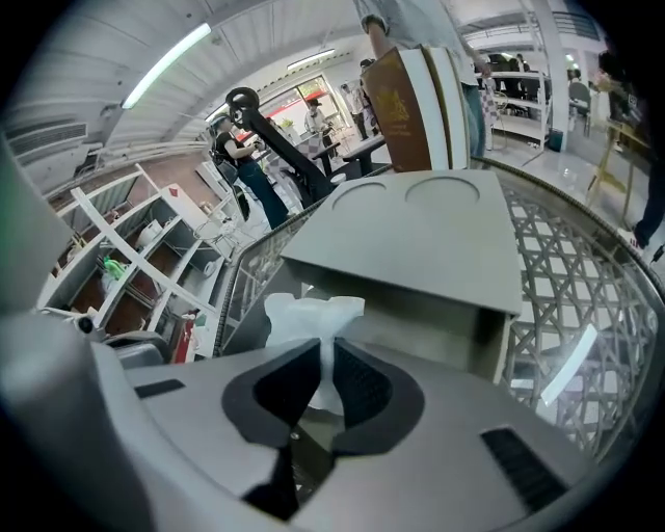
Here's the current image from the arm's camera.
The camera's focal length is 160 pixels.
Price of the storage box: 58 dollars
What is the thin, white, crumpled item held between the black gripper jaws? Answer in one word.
Tissue

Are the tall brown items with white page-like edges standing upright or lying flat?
They are standing upright.

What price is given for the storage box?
58 dollars

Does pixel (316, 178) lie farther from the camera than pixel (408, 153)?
yes

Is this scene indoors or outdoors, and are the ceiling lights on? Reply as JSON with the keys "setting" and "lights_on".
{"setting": "indoors", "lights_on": true}

